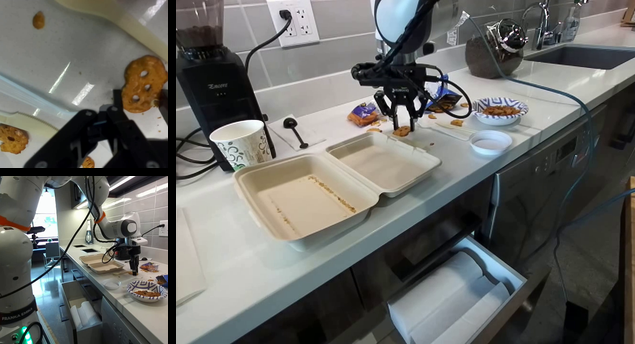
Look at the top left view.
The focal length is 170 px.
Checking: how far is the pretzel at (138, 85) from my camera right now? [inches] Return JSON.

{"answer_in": 6.0}

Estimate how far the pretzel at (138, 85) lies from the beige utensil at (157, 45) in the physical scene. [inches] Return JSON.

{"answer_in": 1.5}

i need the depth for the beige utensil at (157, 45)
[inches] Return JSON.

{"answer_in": 5.5}

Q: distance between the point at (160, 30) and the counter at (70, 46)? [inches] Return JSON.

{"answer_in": 3.0}

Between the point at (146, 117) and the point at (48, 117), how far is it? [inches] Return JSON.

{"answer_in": 4.1}

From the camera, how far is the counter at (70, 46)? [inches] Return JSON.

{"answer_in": 5.9}

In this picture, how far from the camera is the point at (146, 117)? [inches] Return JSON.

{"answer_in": 6.9}

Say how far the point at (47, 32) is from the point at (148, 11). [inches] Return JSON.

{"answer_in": 3.3}

